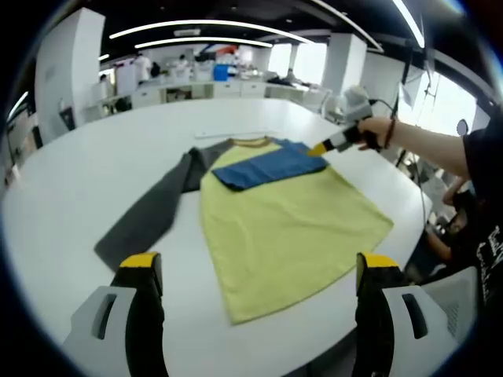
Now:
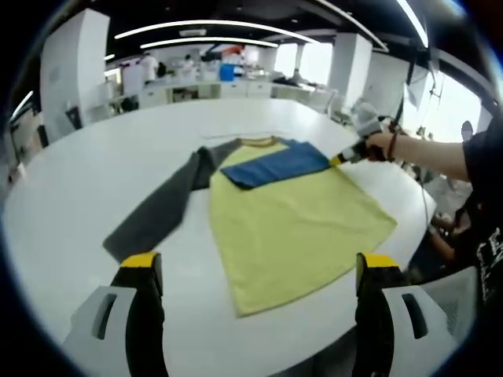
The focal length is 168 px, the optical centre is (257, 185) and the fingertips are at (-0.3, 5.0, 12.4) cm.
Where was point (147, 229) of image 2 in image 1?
[136, 233]
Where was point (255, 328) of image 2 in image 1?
[250, 335]
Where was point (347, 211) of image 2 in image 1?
[343, 213]
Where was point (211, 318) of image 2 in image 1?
[204, 325]
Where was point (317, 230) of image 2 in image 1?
[312, 233]
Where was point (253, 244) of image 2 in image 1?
[246, 248]
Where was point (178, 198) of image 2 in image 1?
[169, 201]
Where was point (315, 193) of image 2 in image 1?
[310, 194]
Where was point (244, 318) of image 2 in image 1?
[239, 325]
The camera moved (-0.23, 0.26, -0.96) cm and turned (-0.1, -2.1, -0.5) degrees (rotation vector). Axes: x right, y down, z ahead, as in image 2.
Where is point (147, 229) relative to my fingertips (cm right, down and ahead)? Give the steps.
In image 1: (136, 233)
Lens distortion: too large to triangulate
Estimated depth ≈ 22.7 cm
Right of the camera ≈ -18.4 cm
Down from the camera ≈ 7.2 cm
Offset = (right, down, depth) - fingertips = (-18.4, 7.2, 22.7) - (-0.3, 5.0, 12.4) = (-18.1, 2.2, 10.3) cm
Between the fingers? no
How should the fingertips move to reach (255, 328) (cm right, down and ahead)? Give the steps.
In image 1: (250, 335)
Lens distortion: too large to triangulate
Estimated depth ≈ 14.3 cm
Right of the camera ≈ -0.3 cm
Down from the camera ≈ 16.8 cm
Offset = (right, down, depth) - fingertips = (-0.3, 16.8, 14.3) - (-0.3, 5.0, 12.4) = (0.0, 11.8, 1.9) cm
Between the fingers? no
